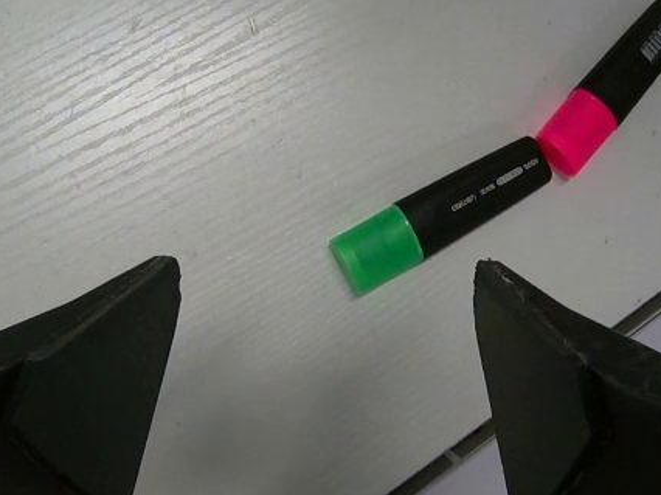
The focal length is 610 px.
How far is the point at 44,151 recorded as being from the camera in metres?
0.240

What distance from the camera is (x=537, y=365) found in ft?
0.325

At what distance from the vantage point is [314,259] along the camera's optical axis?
26.3 cm

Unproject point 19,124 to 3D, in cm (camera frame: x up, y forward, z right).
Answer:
(4.8, 23.8, -12.2)

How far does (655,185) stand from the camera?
0.968ft

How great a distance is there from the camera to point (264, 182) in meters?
0.258

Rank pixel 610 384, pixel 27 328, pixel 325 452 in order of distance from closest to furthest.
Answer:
pixel 610 384
pixel 27 328
pixel 325 452

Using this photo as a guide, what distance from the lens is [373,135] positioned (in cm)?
26.6

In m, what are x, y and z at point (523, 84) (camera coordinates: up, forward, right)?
(0.077, 0.279, 0.091)

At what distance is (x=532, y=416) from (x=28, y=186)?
212 mm

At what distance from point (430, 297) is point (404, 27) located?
0.399 feet

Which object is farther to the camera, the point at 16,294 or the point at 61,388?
the point at 16,294

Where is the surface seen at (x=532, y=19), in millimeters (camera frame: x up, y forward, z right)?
(108, 279, 96)

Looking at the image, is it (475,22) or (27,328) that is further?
(475,22)

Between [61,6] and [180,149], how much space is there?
0.074m

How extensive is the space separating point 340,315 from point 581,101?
0.479 ft

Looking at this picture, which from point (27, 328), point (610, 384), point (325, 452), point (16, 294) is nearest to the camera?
point (610, 384)

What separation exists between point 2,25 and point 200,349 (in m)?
0.151

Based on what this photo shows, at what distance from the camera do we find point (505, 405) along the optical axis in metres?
0.121

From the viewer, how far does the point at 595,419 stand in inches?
3.01

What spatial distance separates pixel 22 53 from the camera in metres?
0.237

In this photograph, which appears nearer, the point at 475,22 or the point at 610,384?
the point at 610,384

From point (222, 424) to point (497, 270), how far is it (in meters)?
0.165
